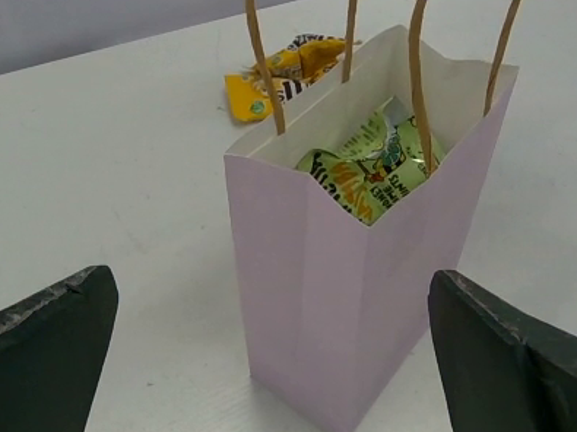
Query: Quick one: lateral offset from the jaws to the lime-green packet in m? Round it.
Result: 0.06 right
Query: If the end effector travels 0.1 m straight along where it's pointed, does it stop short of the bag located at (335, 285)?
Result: No
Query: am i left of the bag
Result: Yes
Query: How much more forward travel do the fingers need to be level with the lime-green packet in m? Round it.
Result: 0.15
